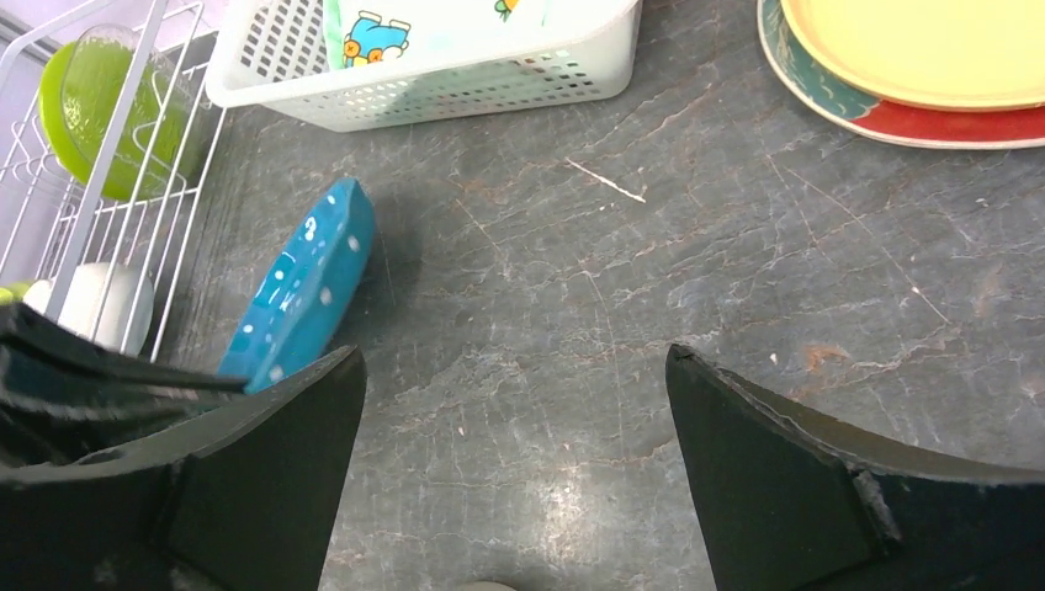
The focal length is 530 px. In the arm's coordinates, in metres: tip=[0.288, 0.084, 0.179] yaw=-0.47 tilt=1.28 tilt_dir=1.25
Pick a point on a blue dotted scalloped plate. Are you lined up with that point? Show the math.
Blue dotted scalloped plate: at (298, 304)
Spot straight below the gripper: (650, 426)
Error right in the image ≈ -0.173 m
Error up in the image ≈ 0.066 m
Image right, in the arm's axes = (cos(yaw), sin(yaw)) = (cos(-0.47), sin(-0.47)) = (0.892, -0.453)
Image up, in the arm's axes = (-sin(yaw), cos(yaw)) = (0.453, 0.892)
Move = error right * image right + error up * image up = -0.173 * (0.892, -0.453) + 0.066 * (0.453, 0.892) = (-0.124, 0.137) m
Target = tip + move = (0.288, 0.084) + (-0.124, 0.137) = (0.164, 0.221) m
Length of the move = sqrt((-0.124)^2 + 0.137^2) = 0.185 m
Lined up (within 0.02 m)? 0.185 >= 0.02, so no
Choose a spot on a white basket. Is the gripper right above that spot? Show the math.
White basket: at (567, 67)
Spot straight below the gripper: (650, 426)
Error right in the image ≈ -0.018 m
Error up in the image ≈ 0.203 m
Image right, in the arm's axes = (cos(yaw), sin(yaw)) = (cos(-0.47), sin(-0.47)) = (0.892, -0.453)
Image up, in the arm's axes = (-sin(yaw), cos(yaw)) = (0.453, 0.892)
Move = error right * image right + error up * image up = -0.018 * (0.892, -0.453) + 0.203 * (0.453, 0.892) = (0.076, 0.189) m
Target = tip + move = (0.288, 0.084) + (0.076, 0.189) = (0.364, 0.273) m
Length of the move = sqrt(0.076^2 + 0.189^2) = 0.204 m
Lined up (within 0.02 m)? 0.204 >= 0.02, so no
